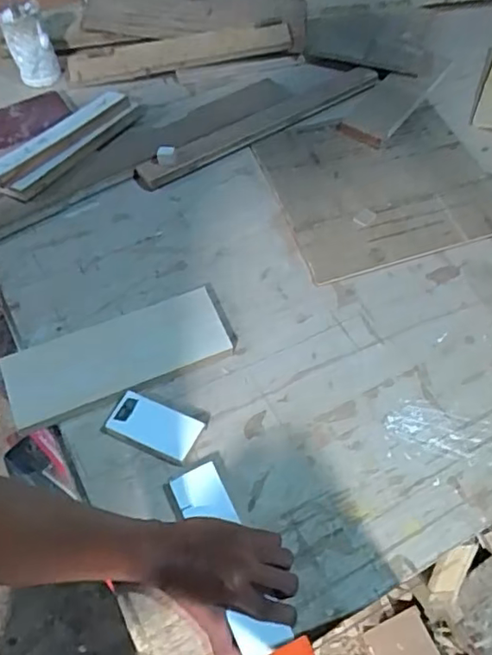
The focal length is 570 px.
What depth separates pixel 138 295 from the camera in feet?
2.40

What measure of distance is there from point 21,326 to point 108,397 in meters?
0.16

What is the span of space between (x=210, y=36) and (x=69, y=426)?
66.2 cm

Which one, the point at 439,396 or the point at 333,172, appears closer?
the point at 439,396

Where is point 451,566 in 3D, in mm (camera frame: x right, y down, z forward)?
(373, 435, 1005)

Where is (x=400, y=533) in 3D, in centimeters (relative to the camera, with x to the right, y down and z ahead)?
(15.5, 20.8, 56.1)

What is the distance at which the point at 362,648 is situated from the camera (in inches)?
42.60

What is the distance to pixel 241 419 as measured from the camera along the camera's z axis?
0.64 m

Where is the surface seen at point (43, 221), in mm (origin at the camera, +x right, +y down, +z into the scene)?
(-267, -141, 789)

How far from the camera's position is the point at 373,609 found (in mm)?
1092

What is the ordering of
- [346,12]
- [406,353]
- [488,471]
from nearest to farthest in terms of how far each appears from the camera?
[488,471], [406,353], [346,12]

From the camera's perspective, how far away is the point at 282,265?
752mm

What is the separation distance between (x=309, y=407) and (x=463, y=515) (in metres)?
0.20

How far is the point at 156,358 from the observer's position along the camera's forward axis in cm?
66.0

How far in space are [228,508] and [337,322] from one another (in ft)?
0.88

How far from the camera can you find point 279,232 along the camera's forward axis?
78.3 cm

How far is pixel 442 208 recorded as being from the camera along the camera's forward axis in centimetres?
78.9

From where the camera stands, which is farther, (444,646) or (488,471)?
(444,646)

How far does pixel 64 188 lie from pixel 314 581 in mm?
594

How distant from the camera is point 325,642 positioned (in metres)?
1.09

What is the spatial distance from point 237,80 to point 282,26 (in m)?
0.11

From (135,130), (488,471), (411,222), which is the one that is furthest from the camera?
(135,130)
